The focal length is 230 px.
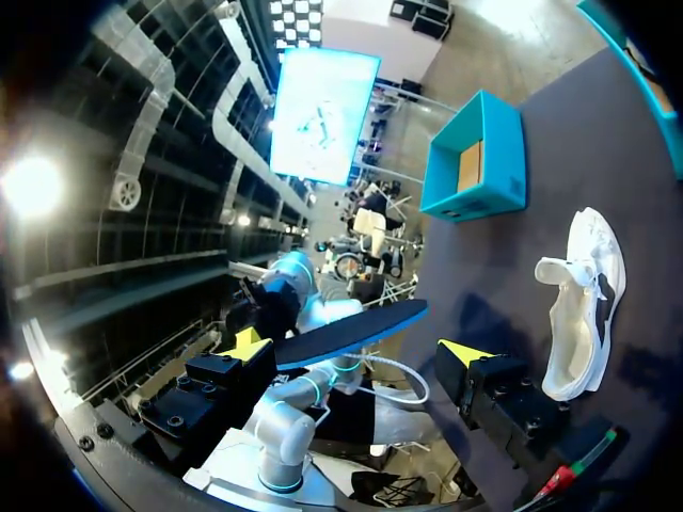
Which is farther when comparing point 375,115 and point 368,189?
point 375,115

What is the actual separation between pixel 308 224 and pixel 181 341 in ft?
16.19

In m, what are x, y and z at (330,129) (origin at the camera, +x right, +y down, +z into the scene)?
(-0.184, -0.932, 1.376)

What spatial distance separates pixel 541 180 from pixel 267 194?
690.0 cm

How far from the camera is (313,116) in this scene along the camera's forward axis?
1.31m

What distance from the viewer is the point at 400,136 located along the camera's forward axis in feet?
16.36

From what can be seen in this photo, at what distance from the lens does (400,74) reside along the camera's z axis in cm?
422.0

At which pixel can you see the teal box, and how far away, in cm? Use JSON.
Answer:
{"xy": [475, 155], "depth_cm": 64.4}

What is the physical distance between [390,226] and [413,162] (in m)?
1.37

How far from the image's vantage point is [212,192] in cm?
404.7

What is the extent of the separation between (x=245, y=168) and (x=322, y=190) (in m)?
2.51

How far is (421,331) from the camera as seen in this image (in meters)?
0.84

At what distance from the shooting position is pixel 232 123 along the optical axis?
365.3cm

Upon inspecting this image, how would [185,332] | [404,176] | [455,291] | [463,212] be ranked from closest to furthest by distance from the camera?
[463,212] < [455,291] < [404,176] < [185,332]

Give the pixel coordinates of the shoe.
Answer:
(582, 309)

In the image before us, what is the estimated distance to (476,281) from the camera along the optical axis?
0.57 metres

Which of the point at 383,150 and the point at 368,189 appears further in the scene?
the point at 383,150

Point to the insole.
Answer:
(352, 331)

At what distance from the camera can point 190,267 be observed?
3.96m

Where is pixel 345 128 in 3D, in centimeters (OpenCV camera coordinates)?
(-7.9, -93.2, 136.9)
